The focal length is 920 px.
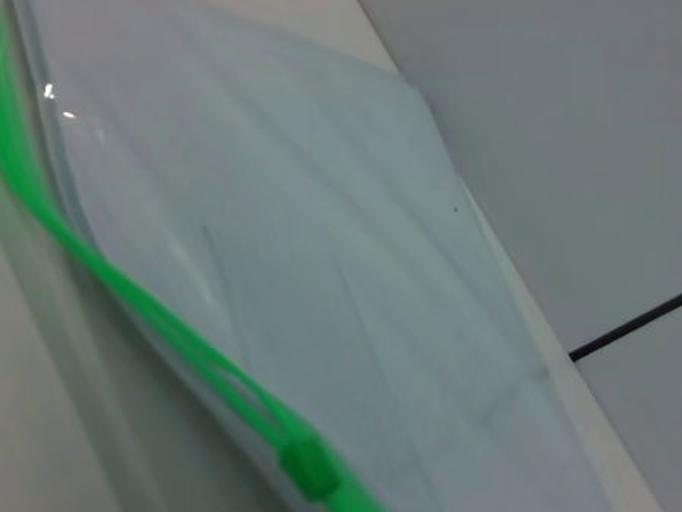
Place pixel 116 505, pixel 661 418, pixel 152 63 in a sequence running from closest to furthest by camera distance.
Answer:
pixel 116 505 → pixel 152 63 → pixel 661 418

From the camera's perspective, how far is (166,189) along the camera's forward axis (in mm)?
285

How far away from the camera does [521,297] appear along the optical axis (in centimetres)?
40.6

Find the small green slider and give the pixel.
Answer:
[307, 467]

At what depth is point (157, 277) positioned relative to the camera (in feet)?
0.86

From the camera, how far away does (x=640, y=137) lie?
14.91 inches

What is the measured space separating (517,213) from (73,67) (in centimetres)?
21.0

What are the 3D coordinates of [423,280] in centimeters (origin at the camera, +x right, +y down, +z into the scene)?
(3.2, 1.0, 35.9)

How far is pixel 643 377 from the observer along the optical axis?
38.9 cm

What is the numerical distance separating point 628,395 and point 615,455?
25 millimetres

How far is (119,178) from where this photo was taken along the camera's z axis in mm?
273

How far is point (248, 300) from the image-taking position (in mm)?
284

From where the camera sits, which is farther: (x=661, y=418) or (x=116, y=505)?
(x=661, y=418)

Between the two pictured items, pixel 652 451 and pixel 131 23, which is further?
pixel 652 451

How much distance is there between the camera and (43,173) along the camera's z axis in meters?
0.26

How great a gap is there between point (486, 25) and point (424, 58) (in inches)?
1.35

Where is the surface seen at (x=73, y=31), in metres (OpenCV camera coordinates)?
(-0.085, -0.072, 0.294)

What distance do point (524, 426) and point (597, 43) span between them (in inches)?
6.29
